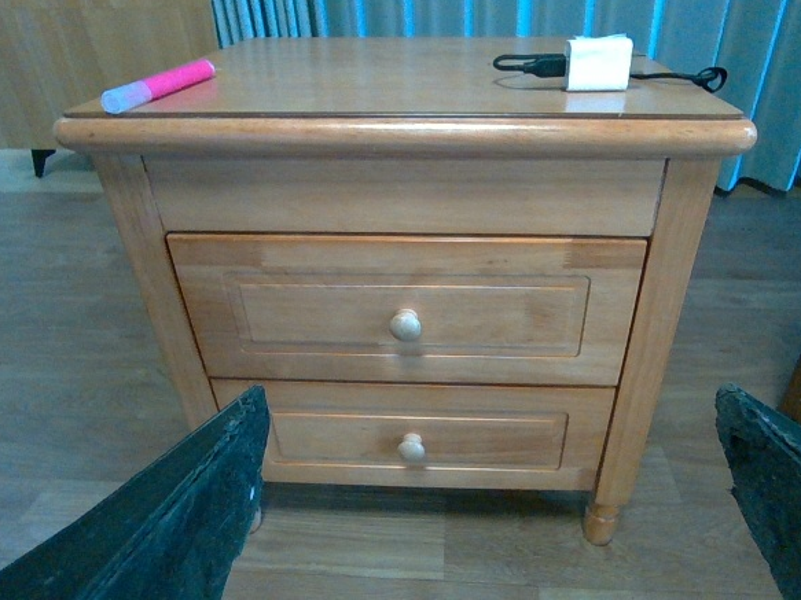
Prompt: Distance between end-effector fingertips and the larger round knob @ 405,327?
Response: 13.5 inches

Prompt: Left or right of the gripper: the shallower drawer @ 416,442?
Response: Left

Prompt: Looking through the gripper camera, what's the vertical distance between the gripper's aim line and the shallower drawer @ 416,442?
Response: 12.9 inches down

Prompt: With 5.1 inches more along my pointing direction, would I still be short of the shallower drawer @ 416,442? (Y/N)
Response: Y

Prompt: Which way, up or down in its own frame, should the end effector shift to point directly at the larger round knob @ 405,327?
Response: Down

